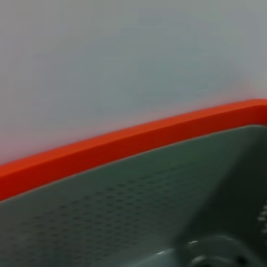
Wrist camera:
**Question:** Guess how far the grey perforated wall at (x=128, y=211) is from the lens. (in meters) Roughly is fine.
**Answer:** ~0.31 meters

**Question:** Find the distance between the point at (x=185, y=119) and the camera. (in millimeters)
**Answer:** ~274 millimeters

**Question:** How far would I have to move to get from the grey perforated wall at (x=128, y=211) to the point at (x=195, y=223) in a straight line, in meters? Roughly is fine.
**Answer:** ~0.12 meters

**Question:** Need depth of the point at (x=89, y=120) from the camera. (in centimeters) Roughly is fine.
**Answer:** ~24 centimeters

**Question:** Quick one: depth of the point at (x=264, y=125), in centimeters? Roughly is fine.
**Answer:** ~31 centimeters

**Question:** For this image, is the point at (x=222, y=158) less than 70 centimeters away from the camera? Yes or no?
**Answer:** Yes

